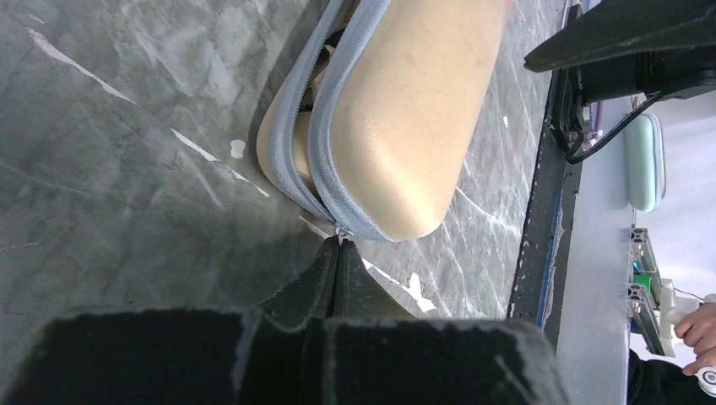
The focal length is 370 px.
Prompt: What's farther from the viewpoint: the grey zip @ <325, 126> or pixel <605, 56>? Answer in a sentence.
Response: Of the grey zip @ <325, 126> and pixel <605, 56>, the more remote from the camera is pixel <605, 56>.

Prompt: Is it pixel <661, 292> or the beige case @ <406, 110> that's farther from the camera? Answer in a sentence.
Response: Between pixel <661, 292> and the beige case @ <406, 110>, the greater distance from the camera belongs to pixel <661, 292>.

Prompt: i need the depth for pixel <35, 182>
[metres] Answer in a sentence.
Response: The depth of pixel <35, 182> is 0.094 m.

